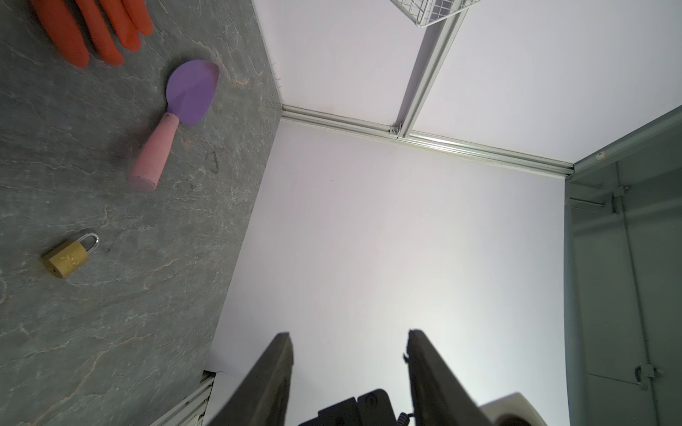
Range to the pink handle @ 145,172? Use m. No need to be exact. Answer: 0.25 m
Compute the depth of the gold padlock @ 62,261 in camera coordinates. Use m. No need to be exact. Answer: 0.21 m
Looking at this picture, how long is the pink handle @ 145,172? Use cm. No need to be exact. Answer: 10 cm
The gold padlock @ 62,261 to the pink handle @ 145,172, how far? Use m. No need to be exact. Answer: 0.10 m
